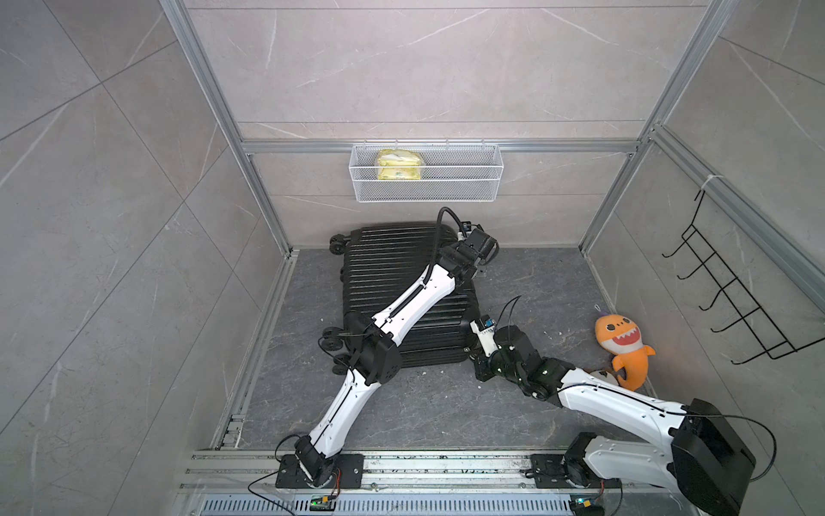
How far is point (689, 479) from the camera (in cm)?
42.6
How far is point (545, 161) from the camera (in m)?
0.995
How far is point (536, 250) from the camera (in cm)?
122.5
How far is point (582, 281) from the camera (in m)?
1.139
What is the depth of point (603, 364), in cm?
93.0
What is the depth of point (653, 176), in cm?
92.6
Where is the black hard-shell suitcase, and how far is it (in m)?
(444, 334), 0.784 m
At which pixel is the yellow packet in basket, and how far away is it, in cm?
(392, 165), 89.0 cm
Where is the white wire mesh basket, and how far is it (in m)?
(447, 172), 0.914 m
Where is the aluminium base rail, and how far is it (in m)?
(419, 482), 0.744 m
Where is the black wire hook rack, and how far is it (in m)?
(720, 296), 0.703 m
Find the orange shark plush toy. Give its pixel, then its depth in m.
(619, 336), 0.901 m
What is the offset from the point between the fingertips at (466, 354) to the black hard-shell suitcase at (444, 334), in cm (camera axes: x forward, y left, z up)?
-5.6, 6.2, 6.3
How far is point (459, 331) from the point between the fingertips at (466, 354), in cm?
9.2
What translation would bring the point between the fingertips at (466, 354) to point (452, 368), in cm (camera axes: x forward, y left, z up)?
8.3, 2.8, -6.3
